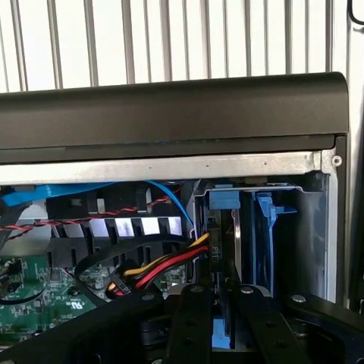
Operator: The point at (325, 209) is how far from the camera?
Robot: about 0.152 metres
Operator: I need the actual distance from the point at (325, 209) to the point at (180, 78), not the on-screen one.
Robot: about 0.218 metres
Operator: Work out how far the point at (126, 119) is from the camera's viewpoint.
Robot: about 0.147 metres
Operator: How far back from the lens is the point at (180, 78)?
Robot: about 0.315 metres
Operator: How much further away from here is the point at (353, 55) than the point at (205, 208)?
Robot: about 0.121 metres
